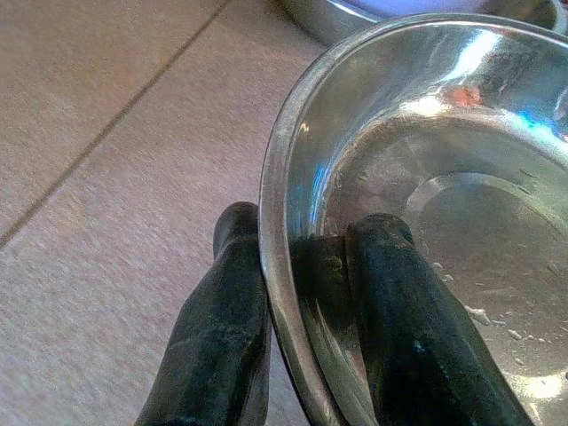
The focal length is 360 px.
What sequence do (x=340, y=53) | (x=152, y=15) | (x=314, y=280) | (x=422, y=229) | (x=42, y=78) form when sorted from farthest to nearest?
(x=152, y=15) → (x=42, y=78) → (x=422, y=229) → (x=340, y=53) → (x=314, y=280)

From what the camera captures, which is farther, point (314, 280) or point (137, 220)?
point (137, 220)

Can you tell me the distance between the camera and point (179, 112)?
15.6 centimetres

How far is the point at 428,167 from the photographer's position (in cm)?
14.0

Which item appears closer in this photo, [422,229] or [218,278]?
[218,278]

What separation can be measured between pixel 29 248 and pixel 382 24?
13.3 cm

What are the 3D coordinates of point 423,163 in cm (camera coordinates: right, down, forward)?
(5.4, -1.9, 14.0)

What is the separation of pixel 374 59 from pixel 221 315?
9.8 centimetres

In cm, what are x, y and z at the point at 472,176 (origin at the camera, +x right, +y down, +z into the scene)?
(7.5, -1.5, 14.4)

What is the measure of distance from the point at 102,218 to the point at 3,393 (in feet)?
0.18

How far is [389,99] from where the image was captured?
0.14 m

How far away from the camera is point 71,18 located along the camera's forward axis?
179 mm

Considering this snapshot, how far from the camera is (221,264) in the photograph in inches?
2.88

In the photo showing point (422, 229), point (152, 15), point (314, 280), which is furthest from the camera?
point (152, 15)

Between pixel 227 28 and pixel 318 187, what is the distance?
0.418ft

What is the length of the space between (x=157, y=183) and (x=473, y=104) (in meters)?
0.13

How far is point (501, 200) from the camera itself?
0.463ft

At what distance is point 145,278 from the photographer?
11.3cm

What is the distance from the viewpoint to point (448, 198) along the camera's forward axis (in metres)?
0.14

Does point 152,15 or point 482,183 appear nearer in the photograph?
point 482,183

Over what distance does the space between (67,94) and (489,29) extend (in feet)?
0.55

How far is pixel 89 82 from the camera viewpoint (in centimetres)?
15.6

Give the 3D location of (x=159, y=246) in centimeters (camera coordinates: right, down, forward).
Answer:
(-4.3, 1.1, 12.0)
